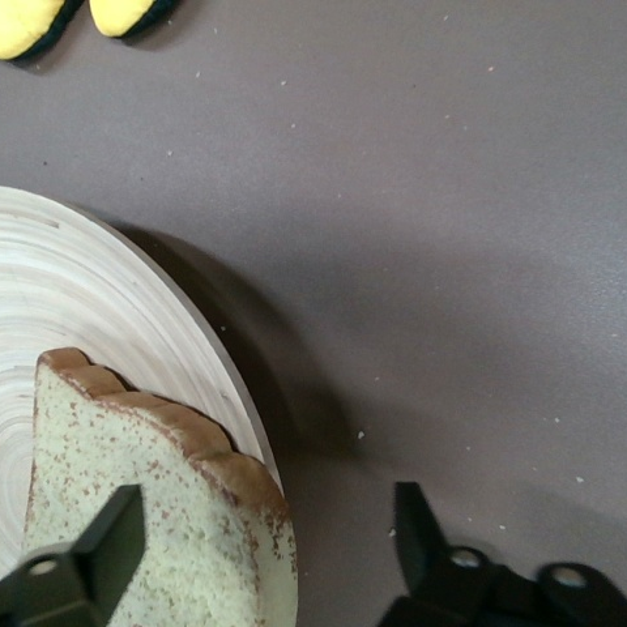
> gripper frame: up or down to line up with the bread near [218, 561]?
down
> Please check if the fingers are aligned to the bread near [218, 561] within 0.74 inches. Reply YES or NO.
NO
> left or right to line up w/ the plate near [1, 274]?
left
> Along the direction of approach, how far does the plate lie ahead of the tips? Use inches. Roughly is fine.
about 3 inches
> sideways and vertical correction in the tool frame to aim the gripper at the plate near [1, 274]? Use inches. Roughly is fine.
left: 5 inches, up: 3 inches
